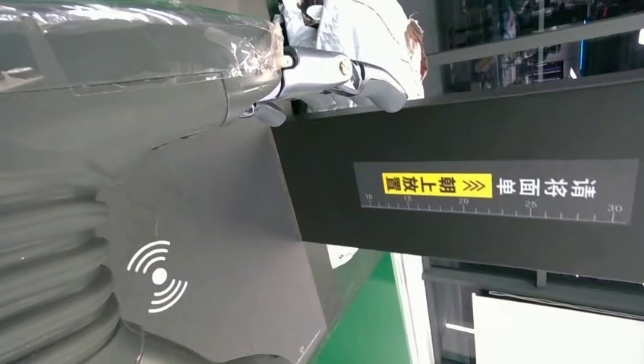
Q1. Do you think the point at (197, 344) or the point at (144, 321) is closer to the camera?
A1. The point at (144, 321).

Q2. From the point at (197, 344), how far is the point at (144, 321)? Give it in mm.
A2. 58 mm.

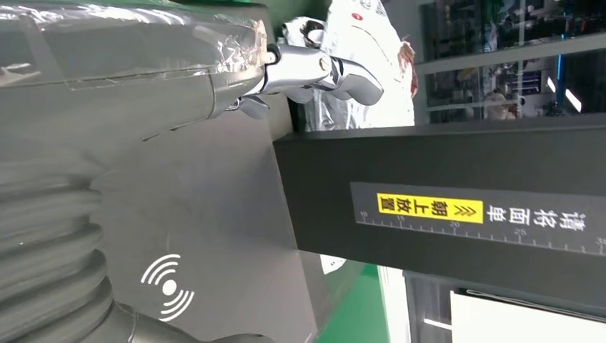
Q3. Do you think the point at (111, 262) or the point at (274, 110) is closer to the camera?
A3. The point at (111, 262).

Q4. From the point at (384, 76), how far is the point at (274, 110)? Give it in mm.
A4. 203 mm.

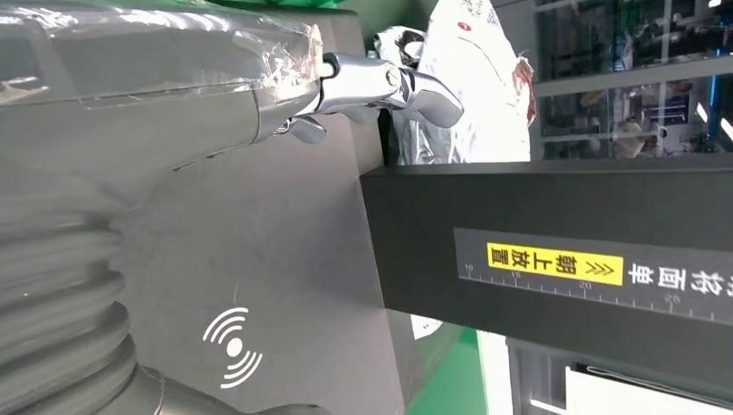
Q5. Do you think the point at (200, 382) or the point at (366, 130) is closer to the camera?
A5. The point at (200, 382).

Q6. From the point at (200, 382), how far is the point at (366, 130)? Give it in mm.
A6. 261 mm.

